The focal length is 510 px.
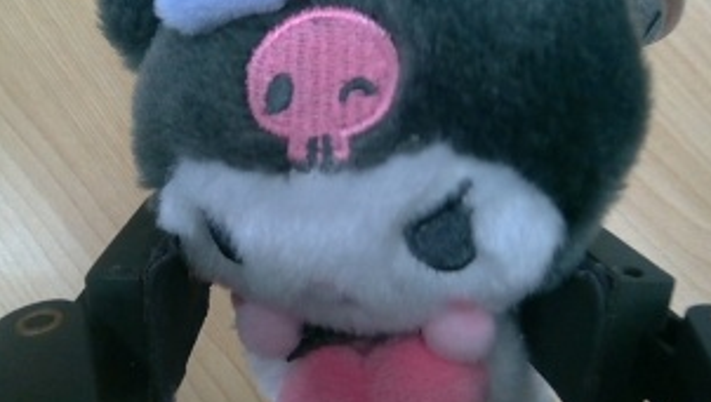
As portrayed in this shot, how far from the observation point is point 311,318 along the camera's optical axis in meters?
0.076

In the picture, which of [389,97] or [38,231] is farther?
[38,231]

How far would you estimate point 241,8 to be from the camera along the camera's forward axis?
0.060 metres

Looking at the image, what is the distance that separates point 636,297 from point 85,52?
0.911ft

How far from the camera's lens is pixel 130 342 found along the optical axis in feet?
0.230

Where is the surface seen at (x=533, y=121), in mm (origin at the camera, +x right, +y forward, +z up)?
(21, 64, 10)

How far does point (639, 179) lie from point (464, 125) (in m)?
0.241

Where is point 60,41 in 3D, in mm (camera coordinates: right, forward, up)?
(-160, 259, 87)

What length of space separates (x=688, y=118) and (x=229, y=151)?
27.6cm

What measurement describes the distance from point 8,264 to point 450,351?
0.891 feet

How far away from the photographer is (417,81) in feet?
0.204

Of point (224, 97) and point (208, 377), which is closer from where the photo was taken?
point (224, 97)

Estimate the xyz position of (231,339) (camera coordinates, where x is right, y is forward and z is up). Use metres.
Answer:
(-0.064, 0.261, -0.072)

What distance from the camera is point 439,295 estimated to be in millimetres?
72

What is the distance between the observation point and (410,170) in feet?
0.216

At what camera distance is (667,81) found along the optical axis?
270 millimetres

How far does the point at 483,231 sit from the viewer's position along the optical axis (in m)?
0.069

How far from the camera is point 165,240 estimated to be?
0.078 metres

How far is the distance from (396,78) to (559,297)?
1.67 inches

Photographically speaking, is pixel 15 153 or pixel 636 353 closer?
pixel 636 353

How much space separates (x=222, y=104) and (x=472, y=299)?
4.3 cm
